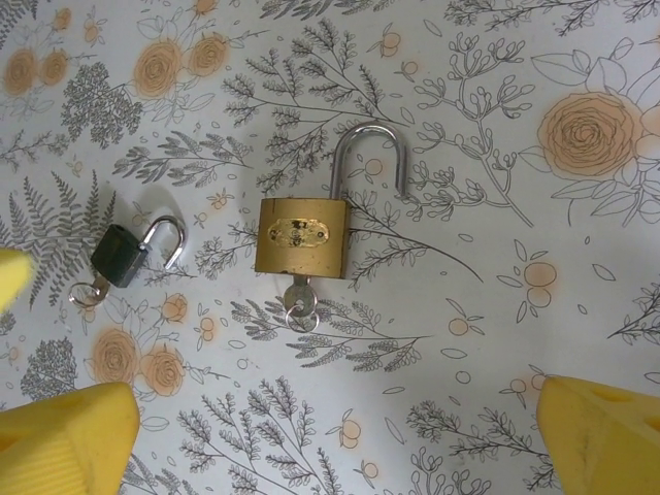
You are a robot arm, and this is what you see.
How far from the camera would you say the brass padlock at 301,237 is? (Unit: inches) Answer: about 7.9 in
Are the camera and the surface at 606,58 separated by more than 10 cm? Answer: yes
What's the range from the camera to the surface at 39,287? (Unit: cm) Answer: about 28.8 cm
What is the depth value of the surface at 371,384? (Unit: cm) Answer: about 19.7 cm
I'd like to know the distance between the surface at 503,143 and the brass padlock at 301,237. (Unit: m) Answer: about 0.106 m
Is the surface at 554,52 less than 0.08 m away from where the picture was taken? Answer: no
